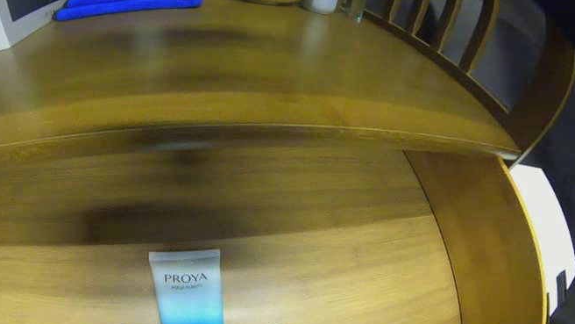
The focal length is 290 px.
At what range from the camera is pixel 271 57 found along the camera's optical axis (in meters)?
0.166

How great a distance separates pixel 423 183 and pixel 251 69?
0.232 m

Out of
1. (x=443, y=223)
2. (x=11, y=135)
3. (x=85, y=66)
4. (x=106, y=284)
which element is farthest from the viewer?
(x=443, y=223)

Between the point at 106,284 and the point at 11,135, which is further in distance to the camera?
the point at 106,284

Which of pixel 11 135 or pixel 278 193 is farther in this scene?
pixel 278 193

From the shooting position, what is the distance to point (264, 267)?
190 mm

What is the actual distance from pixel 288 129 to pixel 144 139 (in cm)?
5.9

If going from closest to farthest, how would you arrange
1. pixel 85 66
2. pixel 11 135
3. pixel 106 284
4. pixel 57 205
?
pixel 11 135 → pixel 85 66 → pixel 106 284 → pixel 57 205

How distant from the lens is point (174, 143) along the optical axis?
107 millimetres

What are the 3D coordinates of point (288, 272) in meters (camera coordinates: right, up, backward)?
(0.004, -0.089, -0.192)

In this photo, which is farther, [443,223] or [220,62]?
[443,223]

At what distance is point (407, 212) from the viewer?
0.266m

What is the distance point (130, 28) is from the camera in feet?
0.554

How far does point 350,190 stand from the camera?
0.261 m

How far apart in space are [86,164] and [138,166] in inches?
1.91

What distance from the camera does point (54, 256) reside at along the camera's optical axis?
0.474 feet

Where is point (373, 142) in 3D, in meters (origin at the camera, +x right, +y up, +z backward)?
(0.044, 0.012, -0.141)

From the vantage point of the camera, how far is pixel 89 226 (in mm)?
169

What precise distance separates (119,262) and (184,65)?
0.154 m

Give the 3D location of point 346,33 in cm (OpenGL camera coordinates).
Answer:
(6.8, 14.6, -25.6)

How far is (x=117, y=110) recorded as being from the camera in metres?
0.103

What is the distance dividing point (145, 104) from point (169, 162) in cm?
12.8

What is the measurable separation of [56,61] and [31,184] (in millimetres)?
135
